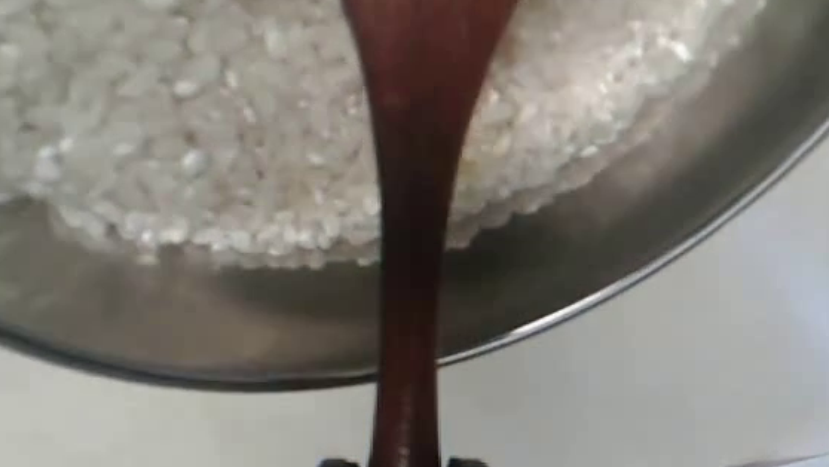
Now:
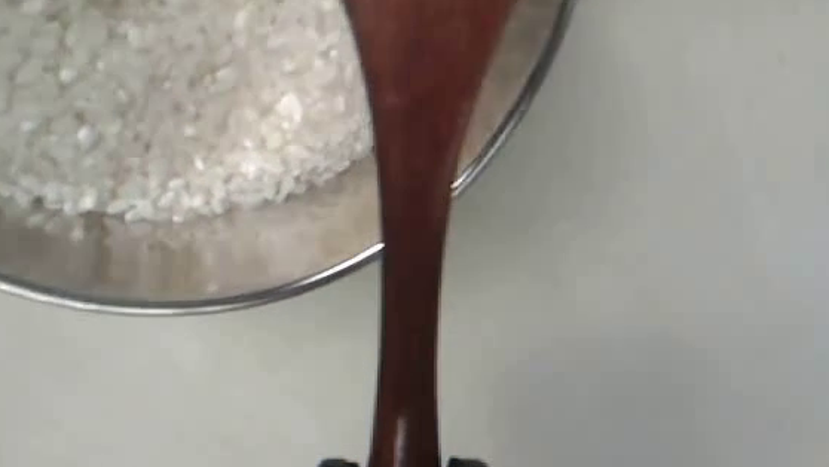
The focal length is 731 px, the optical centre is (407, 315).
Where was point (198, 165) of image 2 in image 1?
[316, 198]
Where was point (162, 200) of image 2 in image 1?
[263, 233]
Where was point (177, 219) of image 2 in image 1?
[274, 252]
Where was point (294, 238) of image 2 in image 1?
hidden
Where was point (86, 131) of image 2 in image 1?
[195, 156]
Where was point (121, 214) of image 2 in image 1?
[207, 244]
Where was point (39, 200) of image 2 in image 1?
[112, 227]
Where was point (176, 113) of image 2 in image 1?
[304, 138]
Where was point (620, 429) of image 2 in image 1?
[611, 417]
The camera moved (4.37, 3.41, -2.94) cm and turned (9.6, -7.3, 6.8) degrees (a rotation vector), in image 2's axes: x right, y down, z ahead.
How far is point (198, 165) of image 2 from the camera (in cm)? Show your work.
Match in image 1: (316, 198)
Lens distortion: small
With the camera's turn undone = (316, 198) rotated by (-9.6, 7.3, -6.8) degrees = (404, 328)
Shift in x = 404 - 198 = 206 px
Pixels from centre = 404 - 407 = -3 px
Depth = (focal length · move right - pixels from centre · move ahead) / shift = (731 · 4.37 - (-3) · (-2.94)) / 206 = (3194.47 - 8.82) / 206 = 3185.65 / 206 = 15.5 cm
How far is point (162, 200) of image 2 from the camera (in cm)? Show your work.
Match in image 1: (263, 233)
Lens distortion: small
With the camera's turn undone = (263, 233) rotated by (-9.6, 7.3, -6.8) degrees = (357, 368)
Shift in x = 357 - 162 = 195 px
Pixels from centre = 357 - 407 = -50 px
Depth = (focal length · move right - pixels from centre · move ahead) / shift = (731 · 4.37 - (-50) · (-2.94)) / 195 = (3194.47 - 147) / 195 = 3047.47 / 195 = 15.6 cm
